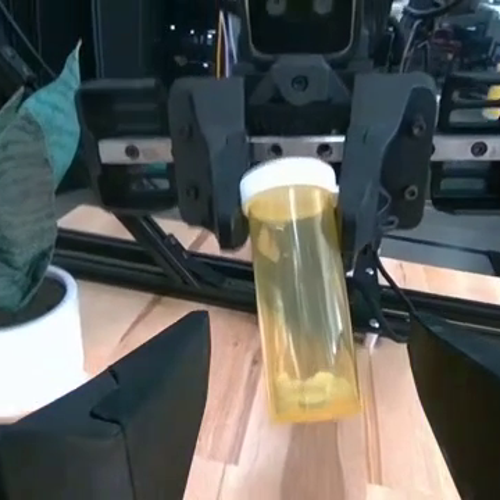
**how far left right up down to get on the amber pill bottle at x=300, y=297
(Unit: m) Tell me briefly.**
Go 0.004 metres left and 0.005 metres up.

